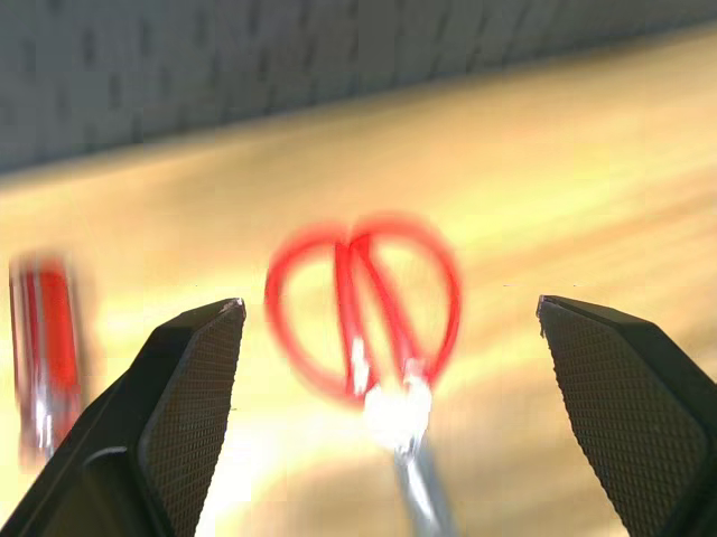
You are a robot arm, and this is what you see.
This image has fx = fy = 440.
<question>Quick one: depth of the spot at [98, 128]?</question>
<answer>Roughly 218 millimetres.</answer>
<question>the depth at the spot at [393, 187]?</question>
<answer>227 millimetres.</answer>
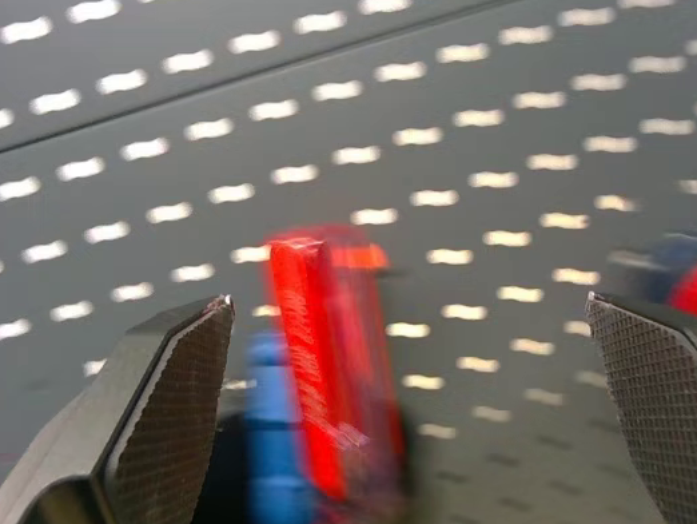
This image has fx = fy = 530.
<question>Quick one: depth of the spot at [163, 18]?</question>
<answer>Roughly 203 millimetres.</answer>
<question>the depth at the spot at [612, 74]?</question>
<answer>208 millimetres.</answer>
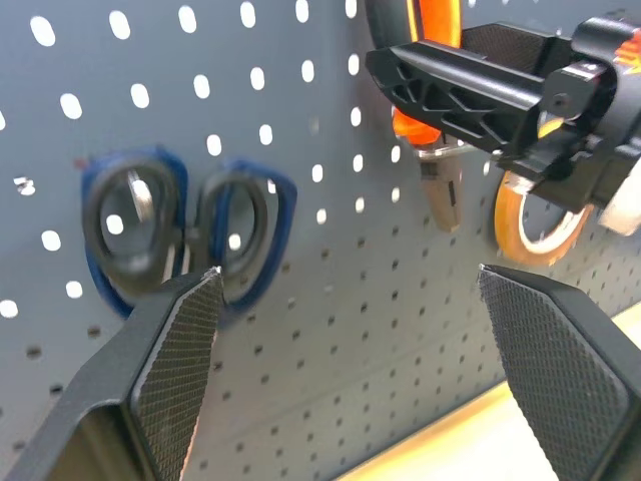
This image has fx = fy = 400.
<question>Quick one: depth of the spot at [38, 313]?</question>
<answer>Roughly 146 millimetres.</answer>
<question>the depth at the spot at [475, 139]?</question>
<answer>131 millimetres.</answer>
